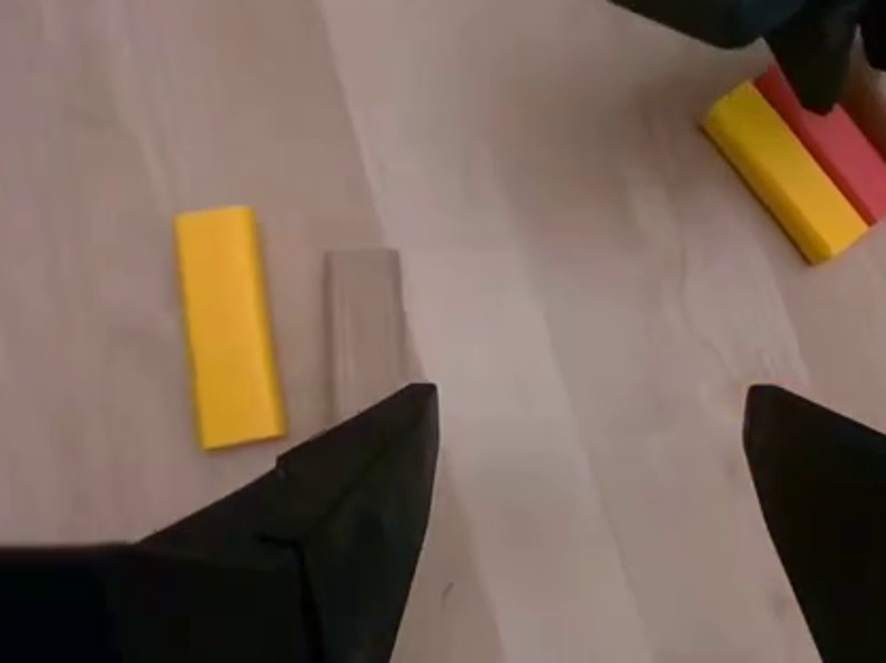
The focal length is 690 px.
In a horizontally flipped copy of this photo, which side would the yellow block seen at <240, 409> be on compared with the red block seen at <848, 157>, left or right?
right
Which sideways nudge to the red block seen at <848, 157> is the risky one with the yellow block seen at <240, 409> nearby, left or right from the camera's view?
left
